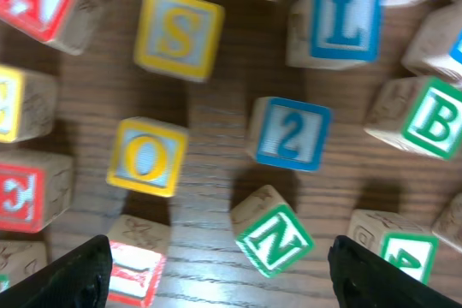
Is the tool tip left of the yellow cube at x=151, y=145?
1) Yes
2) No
2

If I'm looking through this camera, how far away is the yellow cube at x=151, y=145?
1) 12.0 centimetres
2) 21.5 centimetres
1

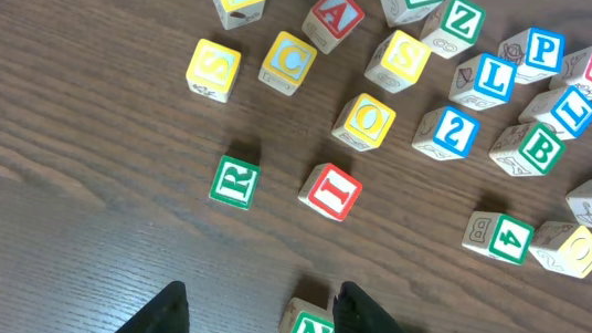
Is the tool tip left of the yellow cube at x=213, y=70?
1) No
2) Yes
1

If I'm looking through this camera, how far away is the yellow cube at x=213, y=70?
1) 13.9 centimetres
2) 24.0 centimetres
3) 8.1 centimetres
2

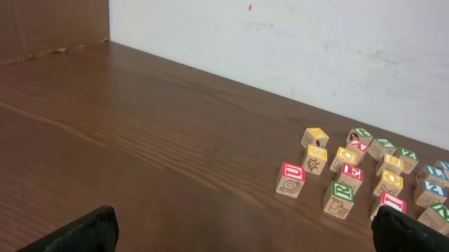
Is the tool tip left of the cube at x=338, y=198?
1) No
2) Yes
2

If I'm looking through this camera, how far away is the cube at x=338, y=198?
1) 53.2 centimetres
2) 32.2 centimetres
2

